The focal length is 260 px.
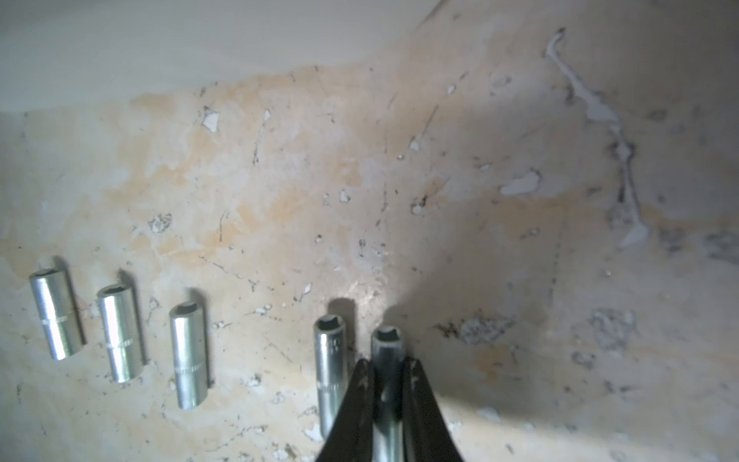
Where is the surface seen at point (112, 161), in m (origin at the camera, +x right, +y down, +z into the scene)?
(-0.119, -0.027, 0.115)

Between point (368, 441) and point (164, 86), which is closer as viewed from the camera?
point (368, 441)

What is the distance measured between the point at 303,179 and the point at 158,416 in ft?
0.529

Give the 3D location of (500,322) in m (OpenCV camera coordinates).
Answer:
(0.040, 0.029, 0.085)

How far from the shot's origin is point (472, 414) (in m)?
0.094

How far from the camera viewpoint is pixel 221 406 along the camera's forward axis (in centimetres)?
13.1

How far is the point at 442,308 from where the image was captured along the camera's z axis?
0.292 feet

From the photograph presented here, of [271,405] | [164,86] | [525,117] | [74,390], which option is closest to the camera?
[525,117]

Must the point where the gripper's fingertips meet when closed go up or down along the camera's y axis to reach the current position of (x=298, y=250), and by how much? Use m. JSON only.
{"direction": "up", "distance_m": 0.042}

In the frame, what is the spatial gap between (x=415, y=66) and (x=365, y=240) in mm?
53

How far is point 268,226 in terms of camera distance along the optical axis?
0.101 metres

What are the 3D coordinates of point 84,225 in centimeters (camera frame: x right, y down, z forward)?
(-14.7, 0.0, 12.9)

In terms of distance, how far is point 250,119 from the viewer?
3.67 inches

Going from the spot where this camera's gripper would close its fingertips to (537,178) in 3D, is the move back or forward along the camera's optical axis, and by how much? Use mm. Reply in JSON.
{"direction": "back", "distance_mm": 21}

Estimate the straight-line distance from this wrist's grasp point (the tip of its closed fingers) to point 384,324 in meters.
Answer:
0.017

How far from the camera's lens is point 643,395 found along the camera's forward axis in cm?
7.9

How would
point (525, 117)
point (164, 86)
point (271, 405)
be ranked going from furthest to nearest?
point (271, 405), point (164, 86), point (525, 117)

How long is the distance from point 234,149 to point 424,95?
71 mm

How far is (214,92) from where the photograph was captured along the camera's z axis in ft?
0.310

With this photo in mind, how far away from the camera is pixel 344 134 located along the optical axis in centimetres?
8.6

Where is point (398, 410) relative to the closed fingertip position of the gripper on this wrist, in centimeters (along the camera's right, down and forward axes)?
(0.5, -0.2, -2.2)

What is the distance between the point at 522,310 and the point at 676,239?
43 millimetres

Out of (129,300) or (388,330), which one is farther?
(129,300)

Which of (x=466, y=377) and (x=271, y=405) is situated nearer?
(x=466, y=377)

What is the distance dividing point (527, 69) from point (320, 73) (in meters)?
0.061

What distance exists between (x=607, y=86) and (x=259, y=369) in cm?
15.6

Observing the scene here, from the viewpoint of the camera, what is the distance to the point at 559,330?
8.1 cm
